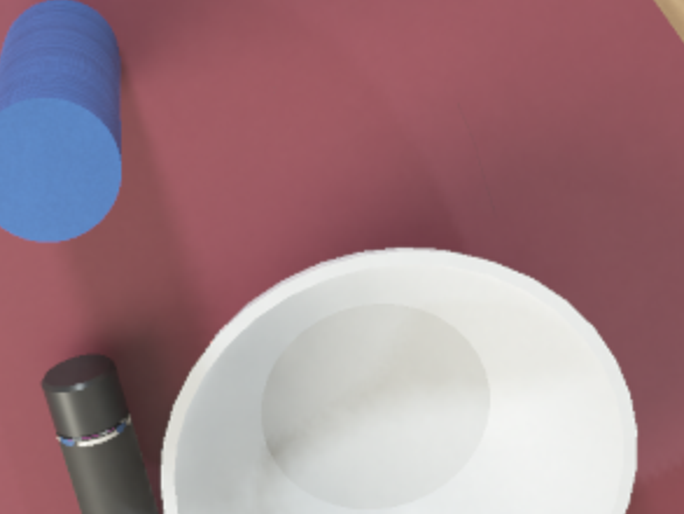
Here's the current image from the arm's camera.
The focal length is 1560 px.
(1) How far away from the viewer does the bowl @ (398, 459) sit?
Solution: 392 millimeters.
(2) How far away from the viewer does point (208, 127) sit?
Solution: 359 millimeters.
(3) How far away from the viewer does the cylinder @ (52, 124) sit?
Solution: 267 millimeters.
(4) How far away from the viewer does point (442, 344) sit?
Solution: 382 millimeters.
